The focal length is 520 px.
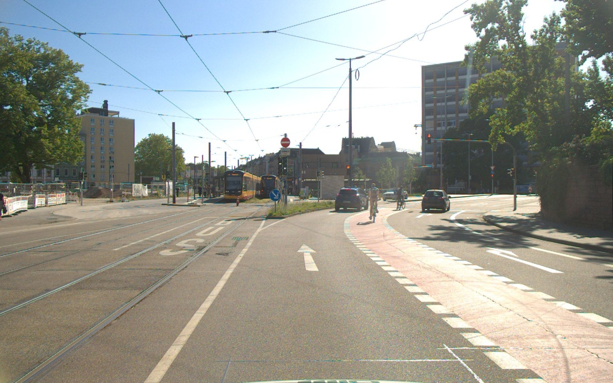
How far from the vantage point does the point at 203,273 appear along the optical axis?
30.5 ft

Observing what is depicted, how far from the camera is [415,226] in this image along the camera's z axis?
22395 mm

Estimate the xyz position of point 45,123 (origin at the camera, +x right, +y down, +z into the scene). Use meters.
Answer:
(-36.37, -8.38, 70.39)

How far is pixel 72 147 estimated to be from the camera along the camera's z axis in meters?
73.4

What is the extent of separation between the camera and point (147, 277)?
28.9 ft

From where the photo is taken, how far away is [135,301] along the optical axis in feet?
23.3

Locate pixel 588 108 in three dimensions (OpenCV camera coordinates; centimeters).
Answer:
(2000, -551, 3726)

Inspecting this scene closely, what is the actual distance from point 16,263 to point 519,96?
32280 mm

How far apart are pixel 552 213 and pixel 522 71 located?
13059 mm

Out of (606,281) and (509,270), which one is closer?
(606,281)

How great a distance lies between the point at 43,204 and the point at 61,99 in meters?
32.7

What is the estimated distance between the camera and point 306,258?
11566 millimetres

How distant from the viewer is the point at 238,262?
1076cm

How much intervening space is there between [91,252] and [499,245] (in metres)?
11.1

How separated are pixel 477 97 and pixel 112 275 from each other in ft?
111

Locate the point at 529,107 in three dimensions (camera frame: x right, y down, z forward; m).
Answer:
(14.97, -5.30, 35.35)

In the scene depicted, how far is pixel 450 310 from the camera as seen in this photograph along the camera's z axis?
678 centimetres

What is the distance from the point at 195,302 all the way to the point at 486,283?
481cm

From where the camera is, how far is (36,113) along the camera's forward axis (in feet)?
205

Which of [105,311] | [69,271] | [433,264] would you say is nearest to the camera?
[105,311]

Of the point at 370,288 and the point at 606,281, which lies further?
the point at 606,281

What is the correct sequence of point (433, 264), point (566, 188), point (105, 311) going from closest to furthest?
point (105, 311)
point (433, 264)
point (566, 188)
